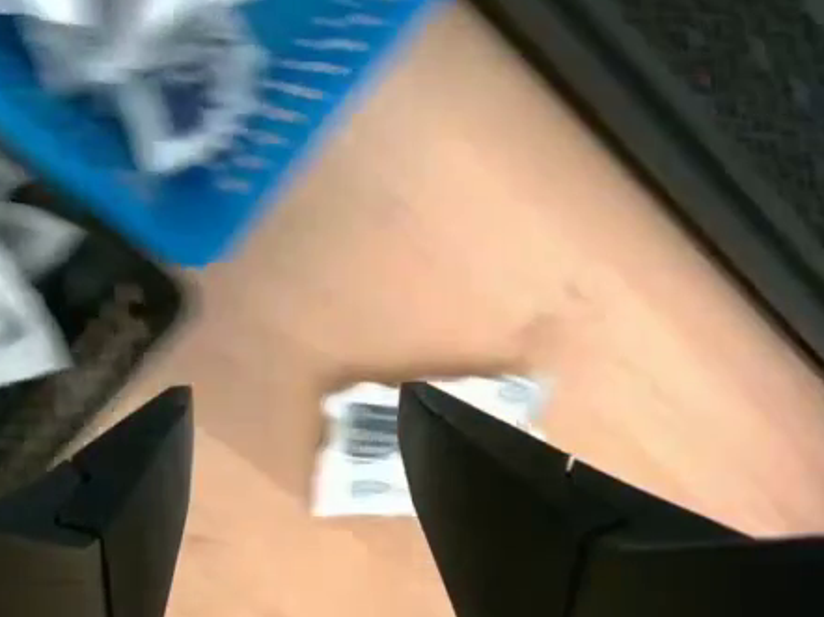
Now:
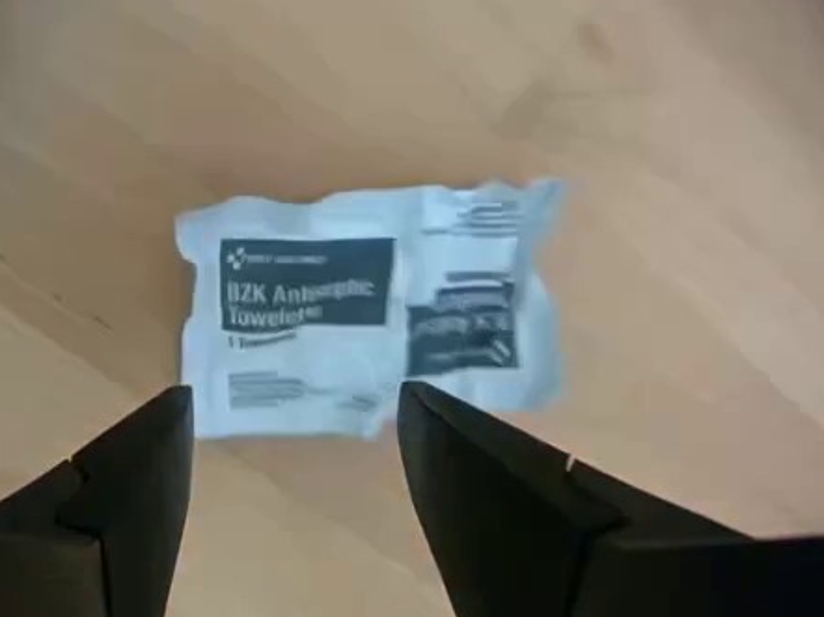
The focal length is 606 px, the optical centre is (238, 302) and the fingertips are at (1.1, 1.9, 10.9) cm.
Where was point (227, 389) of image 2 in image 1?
[349, 489]
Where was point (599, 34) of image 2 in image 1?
[578, 291]
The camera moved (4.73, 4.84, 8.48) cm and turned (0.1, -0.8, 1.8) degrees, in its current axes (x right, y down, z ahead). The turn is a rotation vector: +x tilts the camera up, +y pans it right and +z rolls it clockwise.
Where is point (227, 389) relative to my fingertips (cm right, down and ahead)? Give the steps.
Same point in image 1: (349, 489)
Lens distortion: small
Without the rotation = (349, 489) rotated by (-0.1, 0.8, -1.8) degrees = (364, 487)
Shift in x = 364 - 227 = 137 px
Pixels from centre = 364 - 238 = 126 px
Depth = (focal length * move right - pixels from centre * move ahead) / shift = (606 * 4.73 - 126 * 8.48) / 137 = (2866.38 - 1068.48) / 137 = 1797.9 / 137 = 13.1 cm
Right of the camera = (x - centre x) * depth / focal length = (227 - 238) * 13.1 / 606 = -0.2 cm
Down from the camera = (y - centre y) * depth / focal length = (389 - 302) * 13.1 / 606 = 1.9 cm
From the fingertips = (right, down, depth) - fingertips = (-0.2, 1.9, 13.1) - (1.1, 1.9, 10.9) = (-1.3, 0.0, 2.2) cm
Would the fingertips close on that exact spot? no
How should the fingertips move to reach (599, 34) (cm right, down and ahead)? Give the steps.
Same point in image 1: (578, 291)
Lens distortion: small
Without the rotation = (578, 291) rotated by (-0.1, 0.8, -1.8) degrees = (589, 281)
Shift in y = 281 - 34 = 247 px
Pixels from centre = 281 - 302 = -21 px
Depth = (focal length * move down - pixels from centre * move ahead) / shift = (606 * 4.84 - (-21) * 8.48) / 247 = (2933.04 - (-178.08)) / 247 = 3111.12 / 247 = 12.6 cm
Right of the camera ~ 7.6 cm
Down from the camera ~ -5.7 cm
From the fingertips = (right, down, depth) - fingertips = (7.6, -5.7, 12.6) - (1.1, 1.9, 10.9) = (6.5, -7.6, 1.7) cm
Would the fingertips close on that exact spot? no
